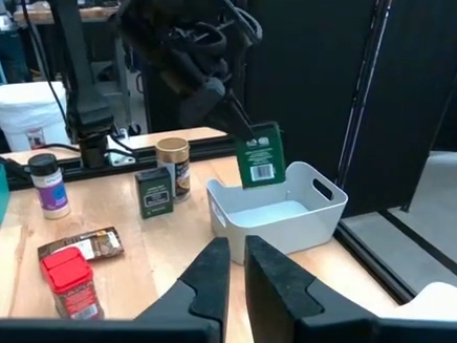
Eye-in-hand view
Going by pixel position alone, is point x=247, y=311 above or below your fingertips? Below
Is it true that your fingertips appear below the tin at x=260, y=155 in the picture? Yes
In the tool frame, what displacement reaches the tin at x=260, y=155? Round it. Right by 0.06 m, then down by 0.06 m, then forward by 0.34 m
